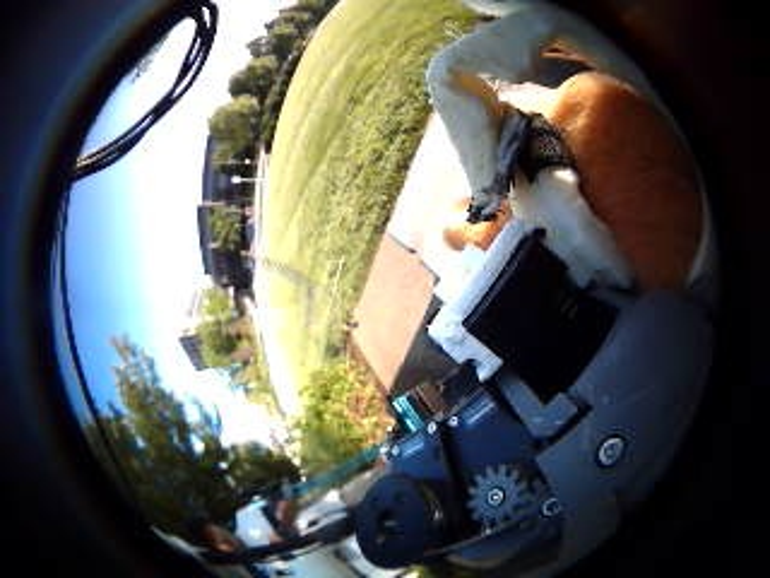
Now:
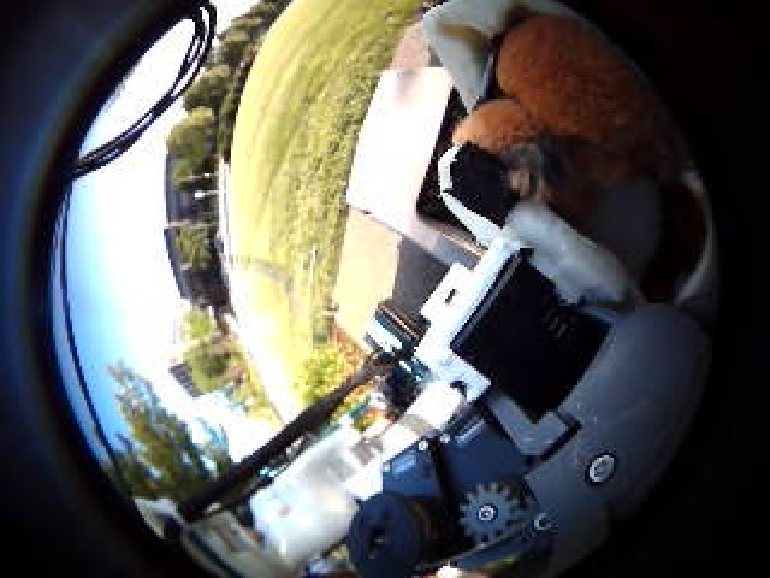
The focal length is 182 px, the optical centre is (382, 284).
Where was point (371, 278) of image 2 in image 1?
[397, 307]
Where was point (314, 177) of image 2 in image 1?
[351, 184]
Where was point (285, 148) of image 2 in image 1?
[325, 148]
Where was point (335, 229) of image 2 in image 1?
[367, 245]
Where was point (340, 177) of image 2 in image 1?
[380, 190]
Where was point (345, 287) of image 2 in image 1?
[367, 307]
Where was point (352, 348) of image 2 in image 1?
[364, 368]
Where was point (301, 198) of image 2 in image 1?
[336, 204]
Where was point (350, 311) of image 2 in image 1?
[368, 333]
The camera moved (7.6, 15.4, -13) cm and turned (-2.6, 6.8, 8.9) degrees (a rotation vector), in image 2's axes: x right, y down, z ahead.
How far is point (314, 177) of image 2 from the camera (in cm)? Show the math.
In image 1: (351, 184)
Lens distortion: too large to triangulate
Estimated depth ≈ 176.2 cm
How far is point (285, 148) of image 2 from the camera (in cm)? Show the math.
In image 1: (325, 148)
Lens distortion: too large to triangulate
Estimated depth ≈ 212.3 cm
